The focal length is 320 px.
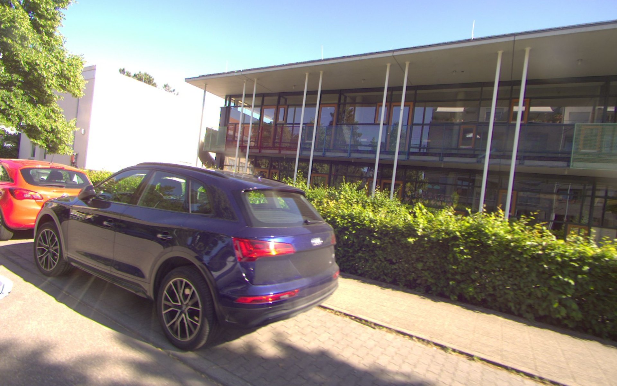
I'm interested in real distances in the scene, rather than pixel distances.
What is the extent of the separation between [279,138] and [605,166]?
12459 millimetres

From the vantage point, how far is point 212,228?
2.86m

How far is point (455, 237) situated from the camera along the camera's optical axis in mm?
5365

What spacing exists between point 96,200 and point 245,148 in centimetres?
1372

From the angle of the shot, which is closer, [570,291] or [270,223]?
[270,223]

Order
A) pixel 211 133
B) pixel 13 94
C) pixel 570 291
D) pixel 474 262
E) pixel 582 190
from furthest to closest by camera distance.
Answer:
pixel 211 133
pixel 582 190
pixel 13 94
pixel 474 262
pixel 570 291

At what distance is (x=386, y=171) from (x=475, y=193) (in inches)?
179

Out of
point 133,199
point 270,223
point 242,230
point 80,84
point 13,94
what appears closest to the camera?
point 242,230

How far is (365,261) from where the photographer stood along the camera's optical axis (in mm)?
6145

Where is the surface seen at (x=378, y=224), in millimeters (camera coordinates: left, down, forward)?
(-1315, 417, 6104)

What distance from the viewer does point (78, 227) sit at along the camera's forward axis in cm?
385

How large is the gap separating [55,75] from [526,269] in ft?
48.5

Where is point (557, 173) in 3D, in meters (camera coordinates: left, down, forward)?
(-8.96, -0.98, 11.46)

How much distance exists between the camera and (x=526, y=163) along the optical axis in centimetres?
1064

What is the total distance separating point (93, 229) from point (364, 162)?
42.5ft

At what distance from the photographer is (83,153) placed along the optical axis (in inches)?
882

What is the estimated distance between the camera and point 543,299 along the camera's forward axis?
462cm

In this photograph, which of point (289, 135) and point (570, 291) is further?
point (289, 135)

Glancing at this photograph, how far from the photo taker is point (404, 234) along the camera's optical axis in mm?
5869

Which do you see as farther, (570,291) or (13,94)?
(13,94)

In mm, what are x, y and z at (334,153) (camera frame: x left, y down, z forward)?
(-1098, -2103, 14396)

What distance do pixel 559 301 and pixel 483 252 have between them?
1120mm

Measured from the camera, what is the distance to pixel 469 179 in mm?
14795
